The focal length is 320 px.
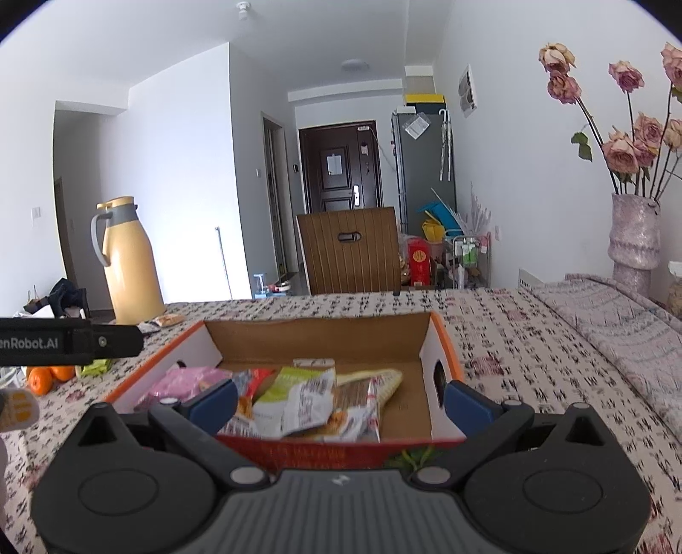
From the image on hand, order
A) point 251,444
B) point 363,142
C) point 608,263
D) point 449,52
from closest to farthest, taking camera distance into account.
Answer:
point 251,444 < point 608,263 < point 449,52 < point 363,142

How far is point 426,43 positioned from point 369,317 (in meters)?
3.31

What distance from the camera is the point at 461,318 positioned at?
52.7cm

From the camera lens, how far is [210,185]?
2590 mm

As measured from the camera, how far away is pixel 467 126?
1982mm

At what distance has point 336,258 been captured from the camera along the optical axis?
4.013 ft

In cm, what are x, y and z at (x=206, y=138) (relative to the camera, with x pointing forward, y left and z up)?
(243.7, 125.4, 156.4)

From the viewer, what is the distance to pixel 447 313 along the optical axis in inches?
21.77

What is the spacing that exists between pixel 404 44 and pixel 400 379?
11.430 ft

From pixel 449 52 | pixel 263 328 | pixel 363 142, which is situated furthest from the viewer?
pixel 363 142

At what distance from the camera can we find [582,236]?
81.2 cm

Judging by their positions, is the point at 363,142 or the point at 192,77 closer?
the point at 192,77

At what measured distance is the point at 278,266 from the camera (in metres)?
3.66

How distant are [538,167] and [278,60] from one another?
314.3 cm

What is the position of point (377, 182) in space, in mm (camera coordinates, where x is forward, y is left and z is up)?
(4446, -519, 1863)

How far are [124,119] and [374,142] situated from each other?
342.8 centimetres

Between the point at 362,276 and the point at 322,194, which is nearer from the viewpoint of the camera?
the point at 362,276

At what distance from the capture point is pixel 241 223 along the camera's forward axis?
274.1cm

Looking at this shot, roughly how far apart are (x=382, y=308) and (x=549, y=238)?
0.93m

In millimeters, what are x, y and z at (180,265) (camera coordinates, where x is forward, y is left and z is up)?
(2887, 1629, 431)

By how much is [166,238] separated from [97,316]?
5.703 feet

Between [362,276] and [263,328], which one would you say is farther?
[362,276]

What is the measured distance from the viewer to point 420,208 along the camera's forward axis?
9.463 ft
